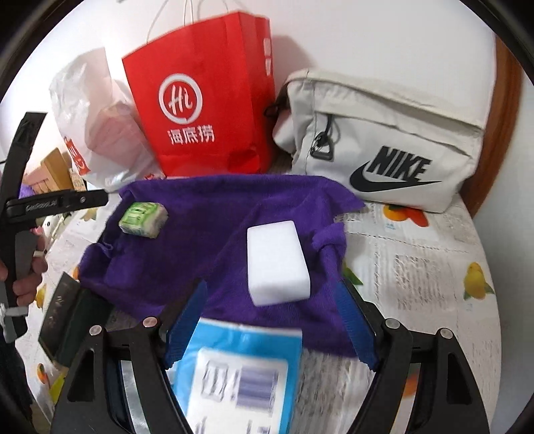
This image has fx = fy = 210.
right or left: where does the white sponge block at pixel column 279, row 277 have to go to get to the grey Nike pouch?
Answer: right
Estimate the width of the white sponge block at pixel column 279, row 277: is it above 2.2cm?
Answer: yes
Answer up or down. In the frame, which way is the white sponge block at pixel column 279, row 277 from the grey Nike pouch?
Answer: down
